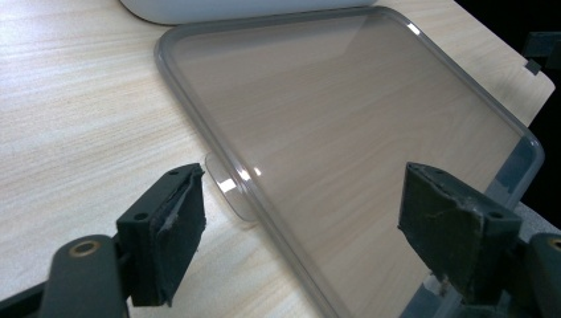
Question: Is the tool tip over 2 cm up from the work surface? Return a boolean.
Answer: True

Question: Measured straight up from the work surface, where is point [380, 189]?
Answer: Approx. 0.0 cm

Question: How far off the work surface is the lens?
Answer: Approx. 13.5 cm

